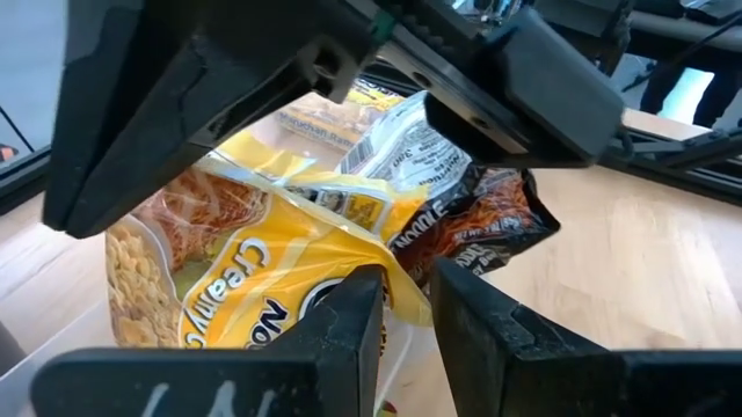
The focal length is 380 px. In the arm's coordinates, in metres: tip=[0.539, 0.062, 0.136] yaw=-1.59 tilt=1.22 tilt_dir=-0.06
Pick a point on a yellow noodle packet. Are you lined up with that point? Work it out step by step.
Yellow noodle packet: at (233, 266)
Where the gripper would land if lowered vertically: below the picture
Offset right in the picture ≈ -0.051 m
Offset up in the picture ≈ 0.001 m
Picture right, in the arm's axes = (cos(yaw), sin(yaw)) = (cos(-1.59), sin(-1.59)) = (-0.019, -1.000)
Picture up, in the arm's axes = (-sin(yaw), cos(yaw)) = (1.000, -0.019)
Move = offset right × picture right + offset up × picture up = -0.051 × (-0.019, -1.000) + 0.001 × (1.000, -0.019) = (0.002, 0.051) m
Target = tip + move = (0.539, 0.062) + (0.002, 0.051) = (0.541, 0.113) m
Distance to move = √(0.002² + 0.051²) = 0.051 m
Lined up (within 0.02 m)? 0.051 ≥ 0.02, so no
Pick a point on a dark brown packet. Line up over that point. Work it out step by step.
Dark brown packet: at (487, 220)
Where the gripper would land if lowered vertically: below the picture
Offset right in the picture ≈ 0.040 m
Offset up in the picture ≈ 0.048 m
Picture right, in the arm's axes = (cos(yaw), sin(yaw)) = (cos(-1.59), sin(-1.59)) = (-0.019, -1.000)
Picture up, in the arm's axes = (-sin(yaw), cos(yaw)) = (1.000, -0.019)
Move = offset right × picture right + offset up × picture up = 0.040 × (-0.019, -1.000) + 0.048 × (1.000, -0.019) = (0.047, -0.041) m
Target = tip + move = (0.539, 0.062) + (0.047, -0.041) = (0.586, 0.021) m
Distance to move = √(0.047² + (-0.041)²) = 0.062 m
Lined up before the move (within 0.02 m)? 0.062 ≥ 0.02, so no
